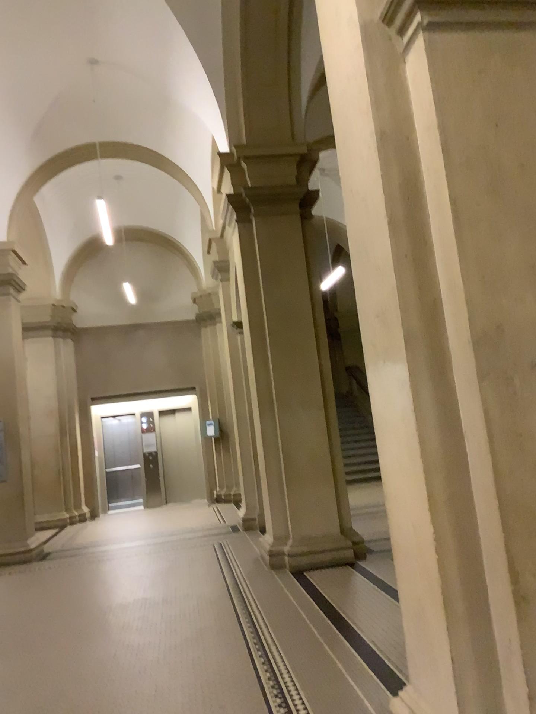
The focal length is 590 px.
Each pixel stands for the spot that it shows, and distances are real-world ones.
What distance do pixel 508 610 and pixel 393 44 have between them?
7.53 ft

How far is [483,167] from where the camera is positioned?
2.34 metres

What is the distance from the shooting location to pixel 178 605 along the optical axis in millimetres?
4969

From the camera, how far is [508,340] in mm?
2182

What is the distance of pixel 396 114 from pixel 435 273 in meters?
0.71

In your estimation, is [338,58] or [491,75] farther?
[338,58]

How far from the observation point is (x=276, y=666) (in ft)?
12.3

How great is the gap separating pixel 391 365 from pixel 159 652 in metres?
2.92

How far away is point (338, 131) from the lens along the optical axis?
2820 mm

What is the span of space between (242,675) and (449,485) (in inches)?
88.1

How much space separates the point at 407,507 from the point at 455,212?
1244mm

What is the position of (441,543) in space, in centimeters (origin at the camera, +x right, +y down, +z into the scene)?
(68, 76, 231)

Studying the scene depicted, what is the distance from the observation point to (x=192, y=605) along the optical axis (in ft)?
16.2

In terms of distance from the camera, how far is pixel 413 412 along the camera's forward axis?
244 cm

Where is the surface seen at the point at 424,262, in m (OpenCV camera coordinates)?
(0.65, -0.36, 2.44)

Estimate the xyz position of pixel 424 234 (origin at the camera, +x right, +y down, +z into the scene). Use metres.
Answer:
(0.65, -0.48, 2.46)

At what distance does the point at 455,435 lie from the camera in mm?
2314

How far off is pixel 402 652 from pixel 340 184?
2.60 meters

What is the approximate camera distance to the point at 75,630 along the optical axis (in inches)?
183
